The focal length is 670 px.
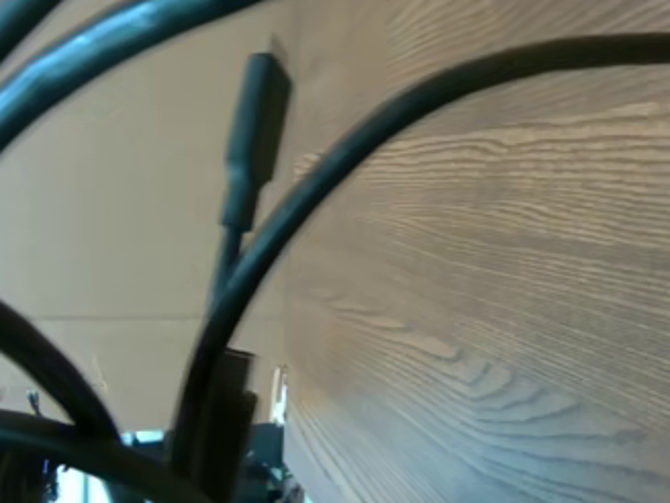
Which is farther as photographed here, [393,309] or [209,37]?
[209,37]

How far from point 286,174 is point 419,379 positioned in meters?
0.456

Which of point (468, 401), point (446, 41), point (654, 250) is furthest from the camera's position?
point (446, 41)

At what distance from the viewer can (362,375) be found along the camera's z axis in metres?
0.674

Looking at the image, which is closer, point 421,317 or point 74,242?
point 421,317

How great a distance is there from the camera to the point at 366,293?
664mm

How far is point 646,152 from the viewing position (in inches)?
12.69

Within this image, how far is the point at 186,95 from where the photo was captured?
866 mm

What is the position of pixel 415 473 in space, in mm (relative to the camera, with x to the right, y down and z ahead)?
(69, 187, 564)

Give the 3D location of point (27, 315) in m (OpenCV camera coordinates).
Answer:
(-0.367, 0.076, 0.825)

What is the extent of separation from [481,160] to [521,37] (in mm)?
89

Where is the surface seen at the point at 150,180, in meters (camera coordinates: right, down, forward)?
(-0.233, -0.091, 0.859)

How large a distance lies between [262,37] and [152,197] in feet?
0.851

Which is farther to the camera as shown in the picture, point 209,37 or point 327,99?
point 209,37

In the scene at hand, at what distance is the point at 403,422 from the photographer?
58.6cm

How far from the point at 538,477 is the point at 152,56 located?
0.685 m

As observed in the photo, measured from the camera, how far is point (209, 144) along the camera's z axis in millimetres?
881

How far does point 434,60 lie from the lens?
0.535m

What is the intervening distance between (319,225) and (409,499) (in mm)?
348

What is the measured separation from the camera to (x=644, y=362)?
325 mm

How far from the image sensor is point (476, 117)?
0.473 m

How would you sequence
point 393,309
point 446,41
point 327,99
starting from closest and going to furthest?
1. point 446,41
2. point 393,309
3. point 327,99

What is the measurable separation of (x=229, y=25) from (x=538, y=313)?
2.092 feet
